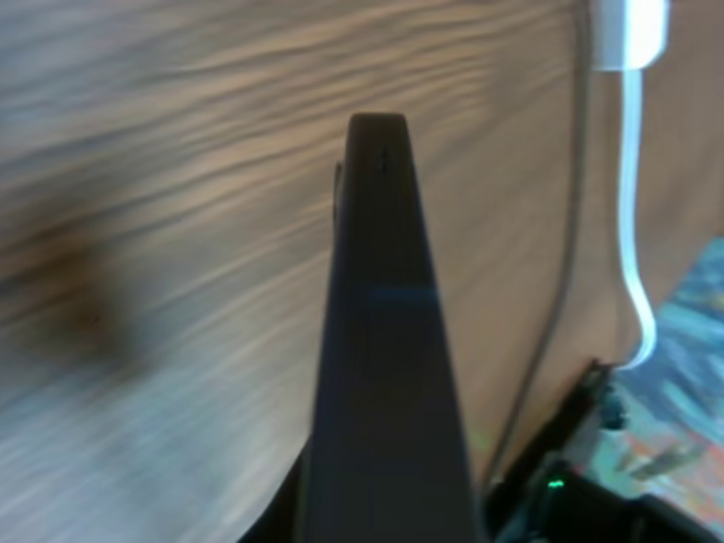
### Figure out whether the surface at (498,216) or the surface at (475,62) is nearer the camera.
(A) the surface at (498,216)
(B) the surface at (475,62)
B

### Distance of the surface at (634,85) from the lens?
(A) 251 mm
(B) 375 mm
B

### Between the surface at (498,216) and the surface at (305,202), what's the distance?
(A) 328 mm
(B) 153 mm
B

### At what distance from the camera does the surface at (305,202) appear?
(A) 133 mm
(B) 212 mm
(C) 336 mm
B

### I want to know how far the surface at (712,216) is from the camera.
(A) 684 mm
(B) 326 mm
A

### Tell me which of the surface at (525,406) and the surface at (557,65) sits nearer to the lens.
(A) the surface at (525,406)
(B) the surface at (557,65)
B

